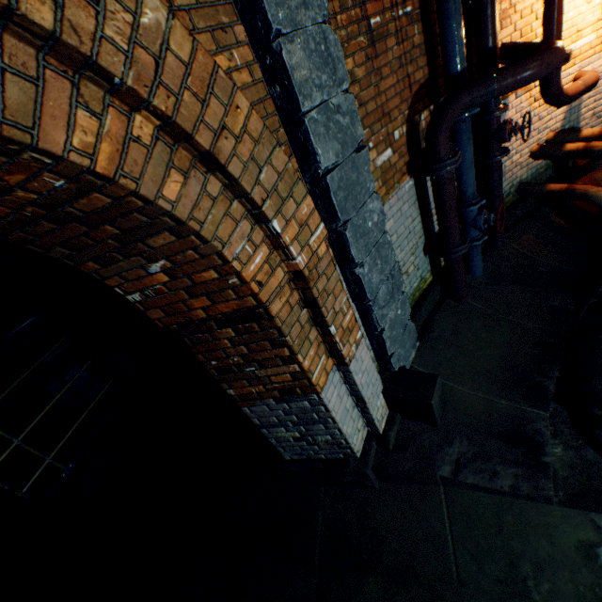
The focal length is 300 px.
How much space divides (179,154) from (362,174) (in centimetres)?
152

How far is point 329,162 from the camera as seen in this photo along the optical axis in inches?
81.4

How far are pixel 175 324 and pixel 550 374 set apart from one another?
3.71 meters

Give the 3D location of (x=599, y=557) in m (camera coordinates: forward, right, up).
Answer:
(2.22, 2.20, -1.89)

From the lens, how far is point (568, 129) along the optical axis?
4.60 meters

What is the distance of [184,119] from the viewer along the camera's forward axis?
125 centimetres

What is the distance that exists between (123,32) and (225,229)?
2.67ft

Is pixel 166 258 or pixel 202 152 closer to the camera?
pixel 202 152

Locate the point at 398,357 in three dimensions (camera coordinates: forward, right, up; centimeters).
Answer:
(323, 104, -61)

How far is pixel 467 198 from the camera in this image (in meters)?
3.66

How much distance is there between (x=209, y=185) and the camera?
4.94 ft

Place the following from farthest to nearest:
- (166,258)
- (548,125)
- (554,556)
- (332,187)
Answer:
(548,125) → (554,556) → (332,187) → (166,258)

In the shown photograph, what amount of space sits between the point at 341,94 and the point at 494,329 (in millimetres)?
3245

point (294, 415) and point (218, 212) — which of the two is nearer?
point (218, 212)

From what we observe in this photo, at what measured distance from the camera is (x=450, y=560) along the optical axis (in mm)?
2529

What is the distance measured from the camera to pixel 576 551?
2.28 meters

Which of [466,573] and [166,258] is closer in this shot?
[166,258]

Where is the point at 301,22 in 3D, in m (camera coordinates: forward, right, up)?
(1.77, 0.00, 1.64)

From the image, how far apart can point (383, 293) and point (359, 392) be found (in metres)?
0.95

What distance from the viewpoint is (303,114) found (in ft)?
6.09

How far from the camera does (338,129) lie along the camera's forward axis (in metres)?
2.12

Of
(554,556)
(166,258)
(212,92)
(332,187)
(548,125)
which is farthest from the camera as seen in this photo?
(548,125)

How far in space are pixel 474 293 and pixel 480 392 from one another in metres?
1.47
